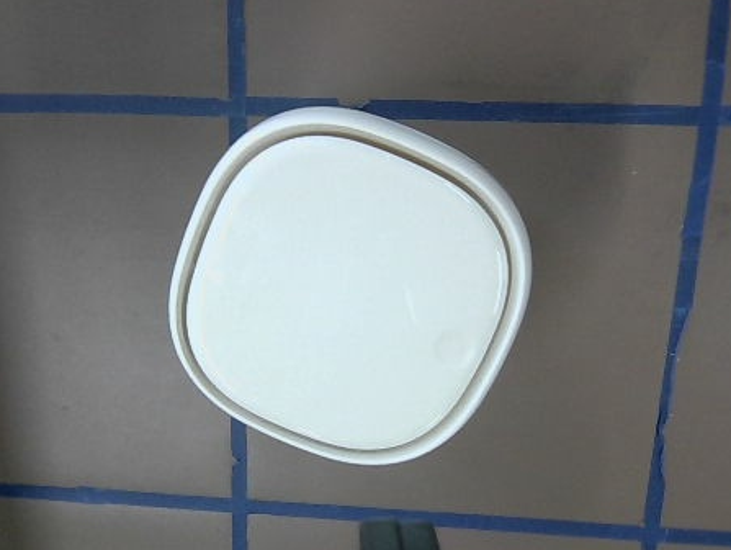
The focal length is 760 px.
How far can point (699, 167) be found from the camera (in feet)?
1.288

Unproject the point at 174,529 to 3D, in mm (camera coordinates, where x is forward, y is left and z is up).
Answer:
(463, 119, -158)

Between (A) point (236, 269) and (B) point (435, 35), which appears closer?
(A) point (236, 269)

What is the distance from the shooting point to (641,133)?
39.1 centimetres

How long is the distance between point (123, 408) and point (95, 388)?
2.0 cm

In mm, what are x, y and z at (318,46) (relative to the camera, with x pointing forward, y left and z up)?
(391, 25, 118)

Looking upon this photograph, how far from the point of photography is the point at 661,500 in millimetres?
435

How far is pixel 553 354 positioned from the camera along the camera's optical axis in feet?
1.379

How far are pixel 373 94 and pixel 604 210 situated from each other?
0.444 feet

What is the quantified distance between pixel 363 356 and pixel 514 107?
176 mm

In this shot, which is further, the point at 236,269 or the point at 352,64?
the point at 352,64

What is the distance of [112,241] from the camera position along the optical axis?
42.3 cm

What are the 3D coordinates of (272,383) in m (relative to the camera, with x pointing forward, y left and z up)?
(0.290, 0.036, -0.042)

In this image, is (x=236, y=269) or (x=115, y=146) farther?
(x=115, y=146)

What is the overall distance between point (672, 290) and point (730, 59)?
11.9 centimetres

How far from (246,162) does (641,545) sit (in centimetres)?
33.2

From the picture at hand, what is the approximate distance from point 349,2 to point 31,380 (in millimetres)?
285

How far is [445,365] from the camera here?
28.5 centimetres

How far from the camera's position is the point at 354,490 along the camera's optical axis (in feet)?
1.469

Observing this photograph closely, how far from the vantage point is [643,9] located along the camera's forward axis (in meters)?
0.377

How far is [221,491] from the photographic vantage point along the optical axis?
454 mm

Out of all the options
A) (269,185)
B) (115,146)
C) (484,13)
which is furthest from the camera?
(115,146)

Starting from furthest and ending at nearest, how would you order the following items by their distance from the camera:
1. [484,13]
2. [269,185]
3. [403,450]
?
1. [484,13]
2. [403,450]
3. [269,185]
